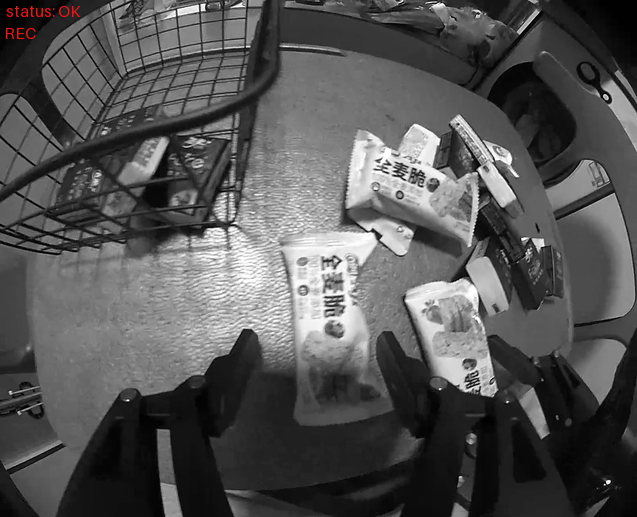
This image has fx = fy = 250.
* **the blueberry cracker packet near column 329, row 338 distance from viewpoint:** 0.123 m
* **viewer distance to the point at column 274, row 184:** 0.159 m
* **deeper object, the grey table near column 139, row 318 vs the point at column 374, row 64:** the point at column 374, row 64
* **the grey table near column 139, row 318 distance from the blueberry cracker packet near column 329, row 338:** 0.119 m
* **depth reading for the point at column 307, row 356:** 0.122 m
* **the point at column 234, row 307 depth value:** 0.138 m
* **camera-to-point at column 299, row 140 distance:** 0.171 m
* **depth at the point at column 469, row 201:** 0.139 m
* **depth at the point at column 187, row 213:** 0.126 m
